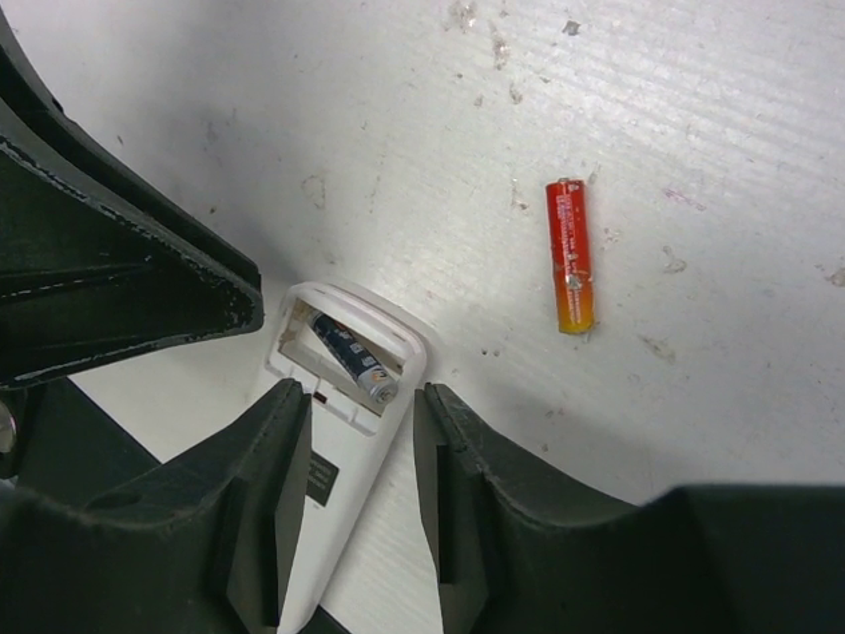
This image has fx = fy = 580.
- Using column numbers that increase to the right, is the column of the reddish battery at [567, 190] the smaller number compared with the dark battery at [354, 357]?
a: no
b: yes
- a
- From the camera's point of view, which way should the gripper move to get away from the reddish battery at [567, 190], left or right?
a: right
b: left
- b
